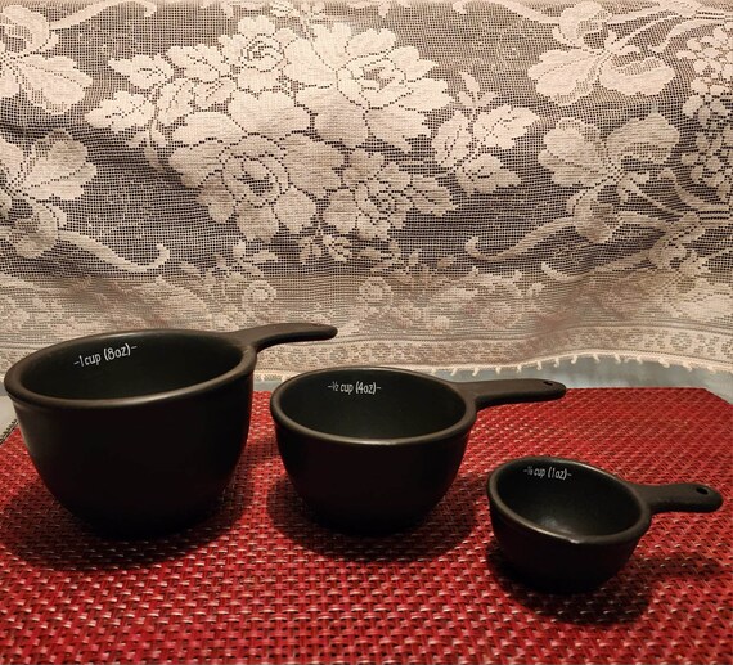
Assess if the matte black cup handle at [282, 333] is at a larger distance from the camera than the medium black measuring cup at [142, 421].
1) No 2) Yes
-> 2
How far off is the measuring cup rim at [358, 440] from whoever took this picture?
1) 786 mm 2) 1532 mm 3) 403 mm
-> 3
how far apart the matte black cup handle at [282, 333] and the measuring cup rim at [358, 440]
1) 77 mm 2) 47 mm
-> 1
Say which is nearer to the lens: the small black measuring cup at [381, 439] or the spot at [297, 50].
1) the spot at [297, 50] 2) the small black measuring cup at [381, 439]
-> 2
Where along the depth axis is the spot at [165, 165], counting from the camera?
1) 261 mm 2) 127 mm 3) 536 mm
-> 3
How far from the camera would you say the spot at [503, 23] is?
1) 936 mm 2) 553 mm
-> 2
